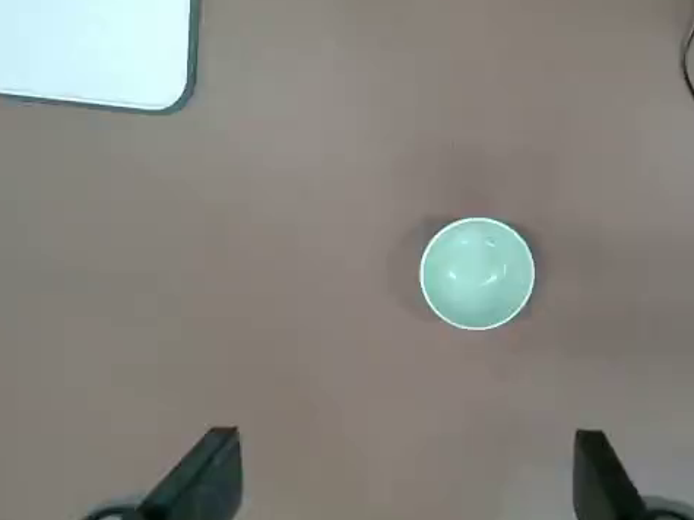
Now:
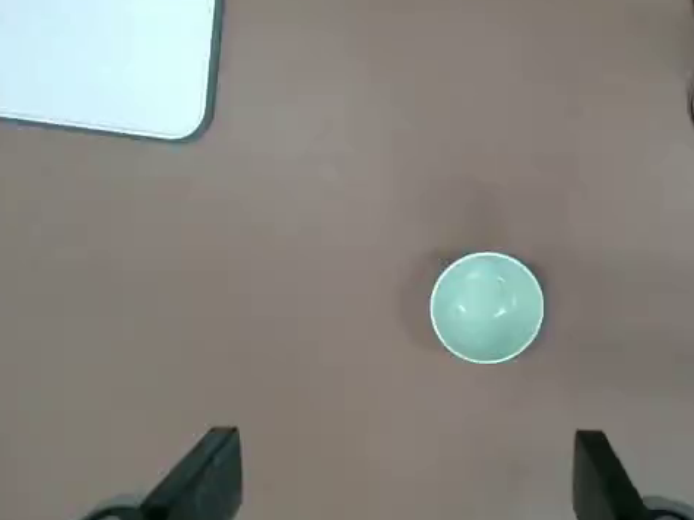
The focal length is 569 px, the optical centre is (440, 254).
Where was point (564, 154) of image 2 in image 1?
[554, 116]
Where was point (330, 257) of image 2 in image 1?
[319, 227]
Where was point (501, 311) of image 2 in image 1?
[492, 277]
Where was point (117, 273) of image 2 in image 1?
[105, 248]
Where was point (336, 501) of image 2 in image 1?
[332, 470]
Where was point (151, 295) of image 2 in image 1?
[140, 269]
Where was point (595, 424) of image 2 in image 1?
[588, 389]
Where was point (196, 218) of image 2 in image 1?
[182, 190]
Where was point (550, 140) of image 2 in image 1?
[539, 103]
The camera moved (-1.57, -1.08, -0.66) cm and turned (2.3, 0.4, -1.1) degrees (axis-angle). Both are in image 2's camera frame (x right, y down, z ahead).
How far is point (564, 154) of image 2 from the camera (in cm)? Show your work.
Match in image 1: (554, 116)
Lens distortion: small
Without the rotation = (554, 116) rotated by (-2.3, -0.4, 1.1) degrees = (551, 142)
Parallax in x = 551 − 564 = -13 px
Pixels from centre = 551 − 440 = 111 px
Depth = (focal length × move right − pixels from centre × move ahead) ÷ parallax = (569 × (-1.57) − 111 × (-0.66)) ÷ (-13) = (-893.33 − (-73.26)) ÷ (-13) = -820.07 ÷ (-13) = 63.1 cm
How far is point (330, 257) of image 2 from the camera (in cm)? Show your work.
Match in image 1: (319, 227)
Lens distortion: small
Without the rotation = (319, 227) rotated by (-2.3, -0.4, 1.1) degrees = (315, 247)
Parallax in x = 315 − 330 = -15 px
Pixels from centre = 315 − 440 = -125 px
Depth = (focal length × move right − pixels from centre × move ahead) ÷ parallax = (569 × (-1.57) − (-125) × (-0.66)) ÷ (-15) = (-893.33 − 82.5) ÷ (-15) = -975.83 ÷ (-15) = 65.1 cm
